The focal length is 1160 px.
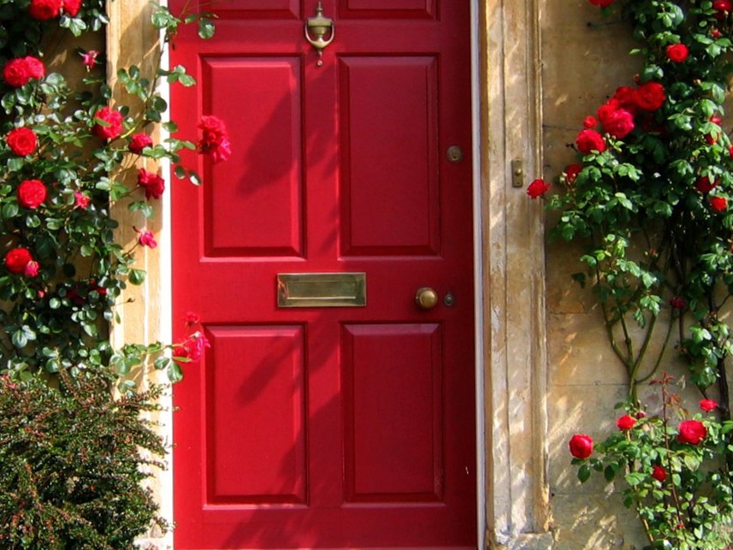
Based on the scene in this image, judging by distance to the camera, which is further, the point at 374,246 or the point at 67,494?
the point at 374,246

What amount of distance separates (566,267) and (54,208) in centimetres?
183

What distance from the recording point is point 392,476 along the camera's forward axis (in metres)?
4.34

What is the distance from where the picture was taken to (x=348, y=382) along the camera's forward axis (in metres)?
4.31

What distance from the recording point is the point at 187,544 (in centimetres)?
428

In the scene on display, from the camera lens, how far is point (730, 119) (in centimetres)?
429

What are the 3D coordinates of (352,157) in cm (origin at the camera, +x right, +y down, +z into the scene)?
(-5, -43, 427)

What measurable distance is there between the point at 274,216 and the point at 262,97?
17.3 inches

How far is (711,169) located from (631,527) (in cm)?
130

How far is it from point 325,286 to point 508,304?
66 cm

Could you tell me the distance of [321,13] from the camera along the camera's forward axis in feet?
13.9

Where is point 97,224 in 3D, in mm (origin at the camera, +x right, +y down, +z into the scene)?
(-924, -173, 3952)

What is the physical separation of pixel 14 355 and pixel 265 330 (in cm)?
89

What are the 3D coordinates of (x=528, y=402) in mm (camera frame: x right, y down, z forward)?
(572, 449, 4206)

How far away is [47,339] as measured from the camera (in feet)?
13.1

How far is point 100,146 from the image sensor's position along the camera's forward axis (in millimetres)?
4047

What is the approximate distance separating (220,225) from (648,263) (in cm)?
155

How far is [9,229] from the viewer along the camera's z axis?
3.91 meters

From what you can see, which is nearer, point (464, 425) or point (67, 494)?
point (67, 494)

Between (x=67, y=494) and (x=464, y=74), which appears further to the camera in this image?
(x=464, y=74)

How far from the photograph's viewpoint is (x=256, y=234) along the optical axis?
4245 millimetres
